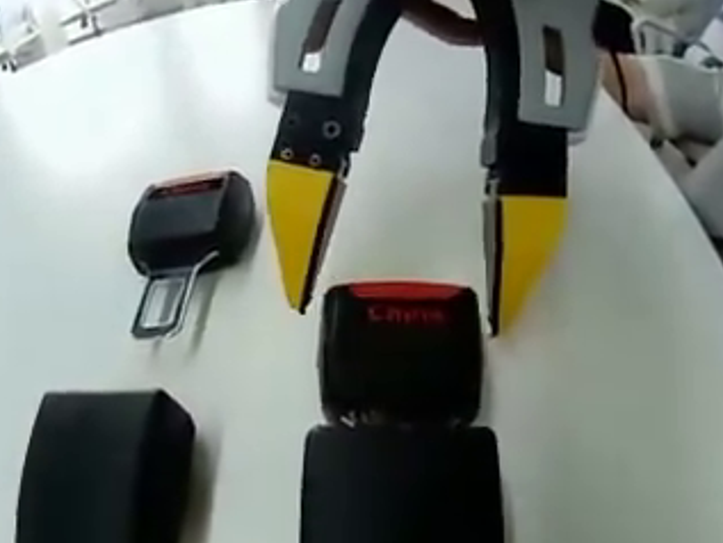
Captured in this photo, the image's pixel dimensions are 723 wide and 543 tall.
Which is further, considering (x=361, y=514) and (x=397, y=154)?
(x=397, y=154)

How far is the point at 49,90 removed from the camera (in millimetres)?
442

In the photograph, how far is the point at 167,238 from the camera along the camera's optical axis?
0.615 ft

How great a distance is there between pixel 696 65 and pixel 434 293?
106.9cm

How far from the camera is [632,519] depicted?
0.399 ft

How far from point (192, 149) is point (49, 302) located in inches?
4.96

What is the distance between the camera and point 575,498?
5.05 inches

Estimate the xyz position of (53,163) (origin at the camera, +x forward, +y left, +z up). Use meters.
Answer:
(0.301, 0.223, 0.096)

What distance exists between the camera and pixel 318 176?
14.6cm

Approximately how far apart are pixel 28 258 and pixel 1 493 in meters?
0.14

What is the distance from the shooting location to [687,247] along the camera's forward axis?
0.699 ft

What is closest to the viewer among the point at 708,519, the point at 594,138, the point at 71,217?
the point at 708,519

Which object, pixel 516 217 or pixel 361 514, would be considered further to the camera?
pixel 516 217

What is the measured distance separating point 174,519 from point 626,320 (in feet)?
0.60

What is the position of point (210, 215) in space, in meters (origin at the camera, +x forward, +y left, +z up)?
(0.191, 0.061, 0.025)

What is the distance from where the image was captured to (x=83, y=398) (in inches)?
4.92

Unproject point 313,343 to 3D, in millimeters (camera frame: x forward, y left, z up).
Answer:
(173, 17, -26)

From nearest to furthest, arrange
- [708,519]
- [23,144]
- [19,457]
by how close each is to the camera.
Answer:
1. [708,519]
2. [19,457]
3. [23,144]

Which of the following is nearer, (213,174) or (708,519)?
(708,519)

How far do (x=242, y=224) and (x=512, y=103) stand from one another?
0.12 m

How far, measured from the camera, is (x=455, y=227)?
216 mm

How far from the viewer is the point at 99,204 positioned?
251mm

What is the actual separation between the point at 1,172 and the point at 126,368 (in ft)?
0.93
